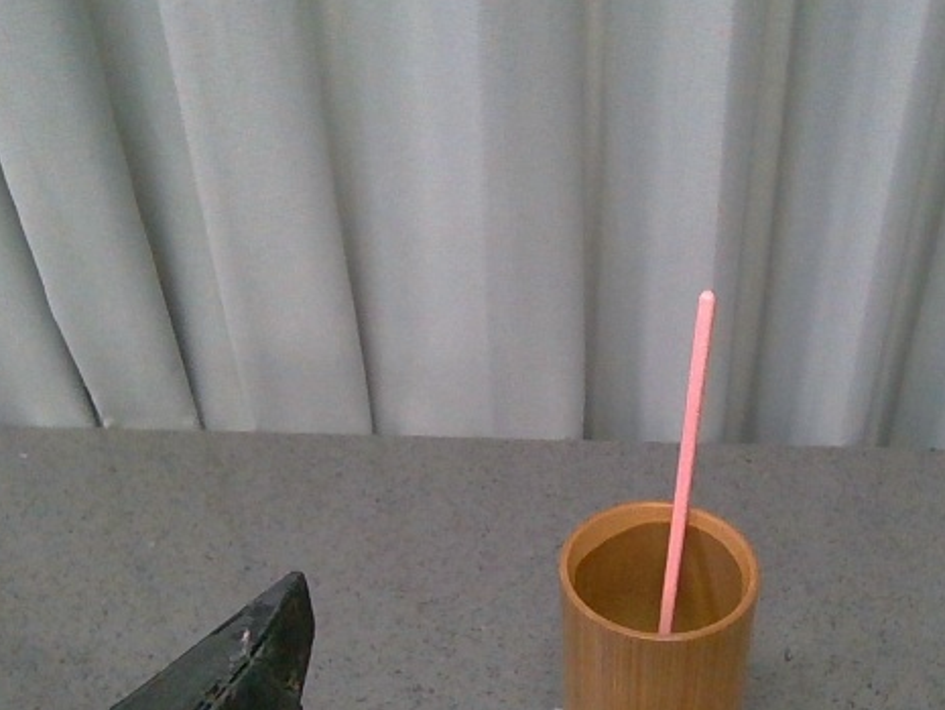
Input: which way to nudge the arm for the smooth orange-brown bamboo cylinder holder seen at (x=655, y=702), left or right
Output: Right!
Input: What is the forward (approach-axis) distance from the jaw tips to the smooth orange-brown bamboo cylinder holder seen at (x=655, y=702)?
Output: Still 14.0cm.
